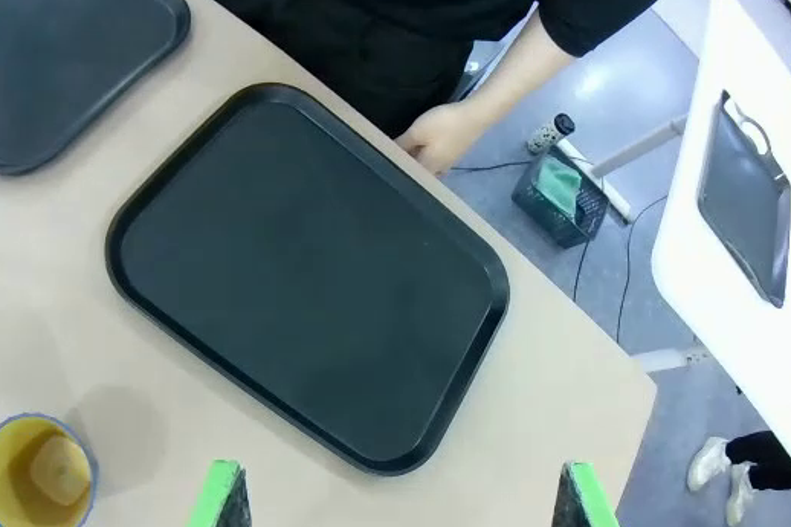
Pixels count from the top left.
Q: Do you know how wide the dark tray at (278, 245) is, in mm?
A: ~347 mm
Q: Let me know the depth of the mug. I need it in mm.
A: ~347 mm
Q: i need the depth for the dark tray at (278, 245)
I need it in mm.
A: ~481 mm
